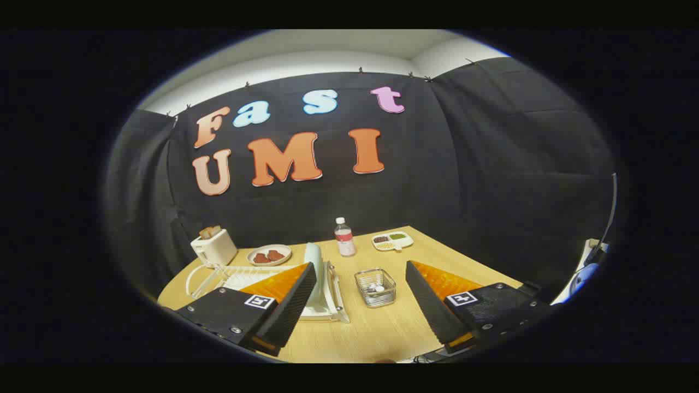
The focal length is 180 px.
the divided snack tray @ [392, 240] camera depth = 70.7 centimeters
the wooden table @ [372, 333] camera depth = 26.5 centimeters
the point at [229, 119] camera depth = 66.5 centimeters
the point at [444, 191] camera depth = 89.4 centimeters
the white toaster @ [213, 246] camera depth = 51.7 centimeters
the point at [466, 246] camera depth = 90.6 centimeters
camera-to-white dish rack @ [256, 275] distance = 49.9 centimeters
